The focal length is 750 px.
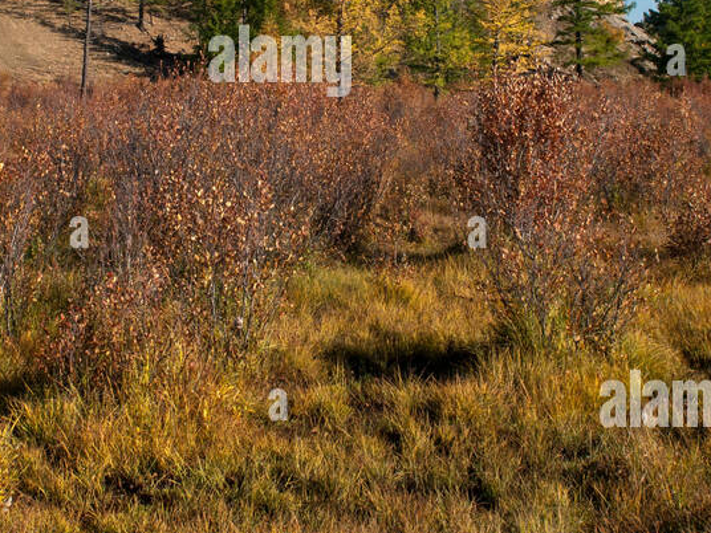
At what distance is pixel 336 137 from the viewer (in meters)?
10.1

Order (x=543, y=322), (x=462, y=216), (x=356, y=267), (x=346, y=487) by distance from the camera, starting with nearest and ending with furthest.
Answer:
(x=346, y=487) < (x=543, y=322) < (x=356, y=267) < (x=462, y=216)

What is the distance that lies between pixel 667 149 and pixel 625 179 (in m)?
1.00

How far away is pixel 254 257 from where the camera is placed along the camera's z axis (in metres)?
5.62

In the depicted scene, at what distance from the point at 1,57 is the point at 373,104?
36156 mm

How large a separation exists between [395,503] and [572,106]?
4068 mm

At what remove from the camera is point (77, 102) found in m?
13.7

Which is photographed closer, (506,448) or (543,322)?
(506,448)

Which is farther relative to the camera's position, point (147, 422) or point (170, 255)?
point (170, 255)

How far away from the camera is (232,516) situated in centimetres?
374

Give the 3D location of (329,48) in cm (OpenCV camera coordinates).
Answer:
(-75, -626, 2080)

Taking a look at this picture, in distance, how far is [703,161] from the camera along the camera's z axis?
13797mm

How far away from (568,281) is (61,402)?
145 inches

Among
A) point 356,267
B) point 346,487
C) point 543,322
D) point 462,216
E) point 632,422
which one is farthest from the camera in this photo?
point 462,216

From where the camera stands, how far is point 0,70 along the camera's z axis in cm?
3900

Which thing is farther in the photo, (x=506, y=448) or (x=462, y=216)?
(x=462, y=216)

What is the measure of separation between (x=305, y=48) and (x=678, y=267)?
15335 mm

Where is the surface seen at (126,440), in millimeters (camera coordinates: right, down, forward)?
(-1270, 927, 4266)

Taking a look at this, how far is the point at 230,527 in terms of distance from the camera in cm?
353

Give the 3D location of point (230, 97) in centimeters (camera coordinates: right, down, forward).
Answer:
(-182, -244, 1047)

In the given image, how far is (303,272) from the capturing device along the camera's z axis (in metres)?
7.49

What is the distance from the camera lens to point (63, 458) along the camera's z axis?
4216 mm

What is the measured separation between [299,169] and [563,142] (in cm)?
304
